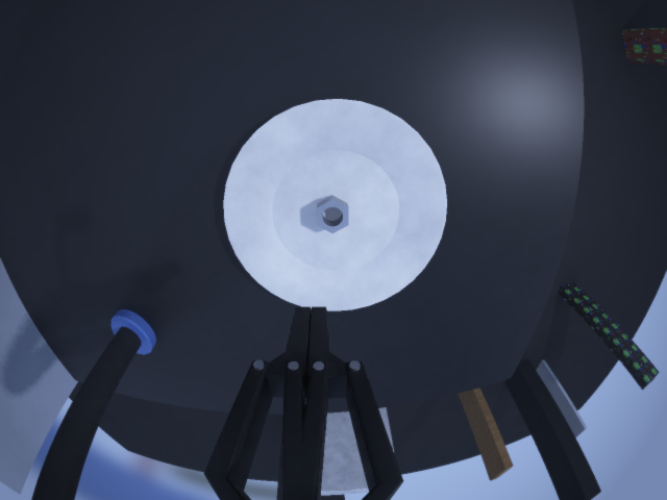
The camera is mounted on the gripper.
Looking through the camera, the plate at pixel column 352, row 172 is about 26.6 centimetres away.
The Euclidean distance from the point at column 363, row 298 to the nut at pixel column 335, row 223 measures 10.3 centimetres.
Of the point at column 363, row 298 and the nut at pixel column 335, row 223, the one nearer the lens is the nut at pixel column 335, row 223.
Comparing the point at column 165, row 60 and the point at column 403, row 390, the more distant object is the point at column 403, row 390.
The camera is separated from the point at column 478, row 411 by 129.7 centimetres.
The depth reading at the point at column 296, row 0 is 18.4 centimetres.
